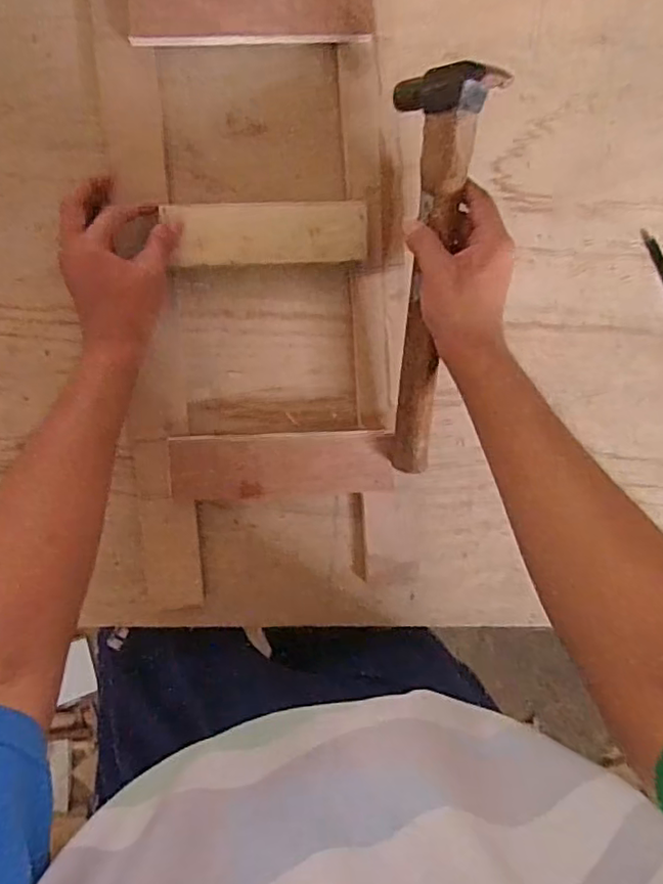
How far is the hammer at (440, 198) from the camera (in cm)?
48.5
